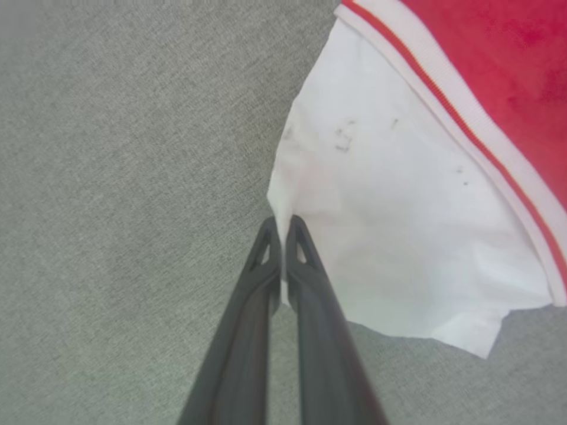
The depth of the white sleeve at pixel (395, 236) is 5.0 in.
The depth of the spot at (565, 177) is 4.4 in.
The depth of the spot at (498, 27) is 4.4 in.
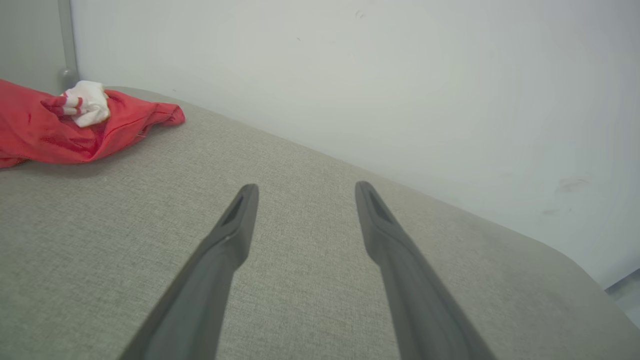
The depth of the garment at pixel (60, 130) is 8.1 in.
The depth of the spot at (222, 249) is 2.9 in.
The depth of the spot at (549, 311) is 12.9 in.
